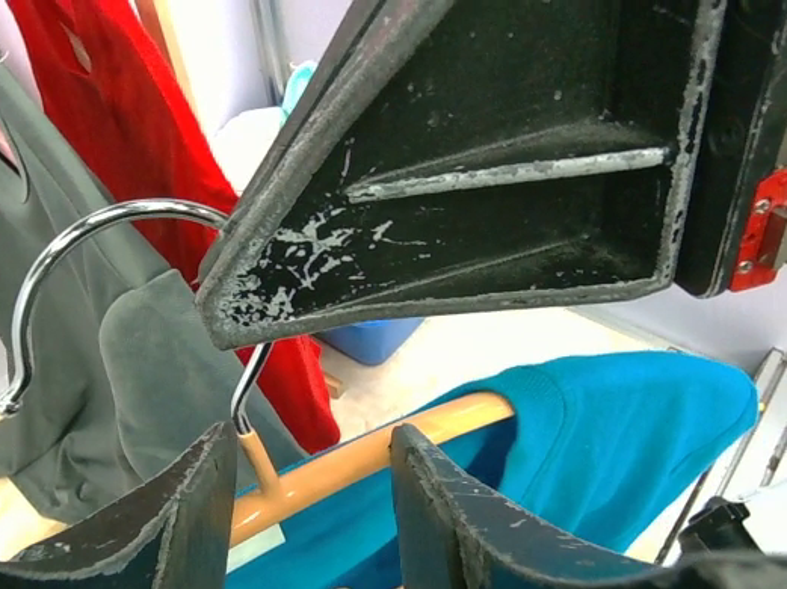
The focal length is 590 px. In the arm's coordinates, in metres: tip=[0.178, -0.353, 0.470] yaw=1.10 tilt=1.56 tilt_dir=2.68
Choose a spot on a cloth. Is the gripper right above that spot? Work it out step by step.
Cloth: pixel (114, 98)
Spot straight below the gripper: (315, 439)
Gap right in the picture: about -0.140 m
Gap up in the picture: about 0.292 m
Picture right, in the arm's axes = (cos(yaw), sin(yaw)) = (cos(1.10), sin(1.10)) = (0.454, 0.891)
Picture up, in the arm's axes = (-sin(yaw), cos(yaw)) = (-0.891, 0.454)
Move = gap right * picture right + gap up * picture up = -0.140 * (0.454, 0.891) + 0.292 * (-0.891, 0.454) = (-0.324, 0.008) m
Goal = tip + move = (0.178, -0.353) + (-0.324, 0.008) = (-0.146, -0.345) m
Distance to move = sqrt((-0.324)^2 + 0.008^2) = 0.324 m
Lined up (within 0.02 m)? 0.324 >= 0.02, so no
